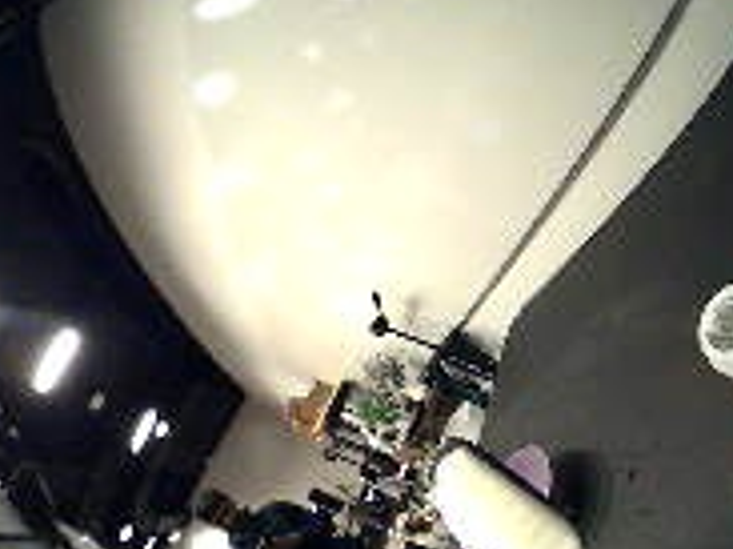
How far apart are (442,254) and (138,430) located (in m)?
3.978

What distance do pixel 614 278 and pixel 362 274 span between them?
0.998 meters

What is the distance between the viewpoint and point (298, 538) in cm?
110.1

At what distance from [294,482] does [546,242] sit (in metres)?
5.332

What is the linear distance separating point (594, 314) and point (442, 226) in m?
0.566

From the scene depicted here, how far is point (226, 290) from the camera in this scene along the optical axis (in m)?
2.217

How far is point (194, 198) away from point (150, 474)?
13.724 feet

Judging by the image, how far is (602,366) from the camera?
0.442m

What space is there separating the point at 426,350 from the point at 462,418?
15.92 inches

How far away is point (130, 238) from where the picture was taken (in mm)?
2472

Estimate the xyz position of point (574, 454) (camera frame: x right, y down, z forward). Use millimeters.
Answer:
(345, 288, 389)

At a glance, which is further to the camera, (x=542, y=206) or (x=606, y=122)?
(x=542, y=206)

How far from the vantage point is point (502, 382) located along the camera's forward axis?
0.875m

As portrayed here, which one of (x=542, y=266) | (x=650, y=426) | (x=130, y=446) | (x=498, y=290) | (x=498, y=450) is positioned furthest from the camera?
(x=130, y=446)

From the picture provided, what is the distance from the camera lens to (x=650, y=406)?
28.7cm

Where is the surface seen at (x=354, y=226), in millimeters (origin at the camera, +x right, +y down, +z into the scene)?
(-47, -183, 1195)

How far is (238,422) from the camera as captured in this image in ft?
16.538

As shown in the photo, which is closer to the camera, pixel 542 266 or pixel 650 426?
pixel 650 426

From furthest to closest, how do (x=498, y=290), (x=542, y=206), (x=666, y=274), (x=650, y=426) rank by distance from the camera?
(x=498, y=290) → (x=542, y=206) → (x=666, y=274) → (x=650, y=426)

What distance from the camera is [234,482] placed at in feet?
14.329

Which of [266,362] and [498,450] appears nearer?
[498,450]

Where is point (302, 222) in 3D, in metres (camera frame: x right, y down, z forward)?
(-0.268, -0.221, 1.317)

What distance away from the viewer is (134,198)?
1893 millimetres
